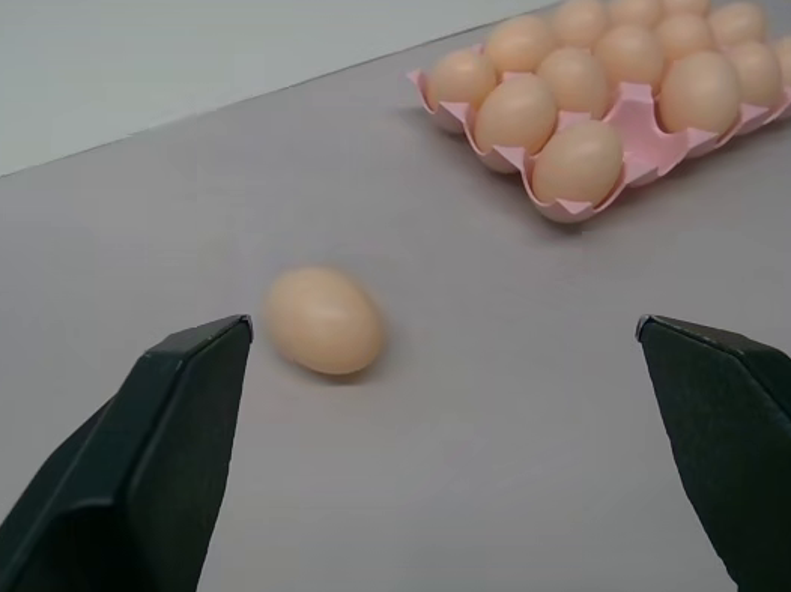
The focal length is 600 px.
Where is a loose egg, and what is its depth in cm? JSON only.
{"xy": [327, 319], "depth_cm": 21.2}
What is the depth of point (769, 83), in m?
0.316
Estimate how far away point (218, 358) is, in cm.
8.5
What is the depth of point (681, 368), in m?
0.090
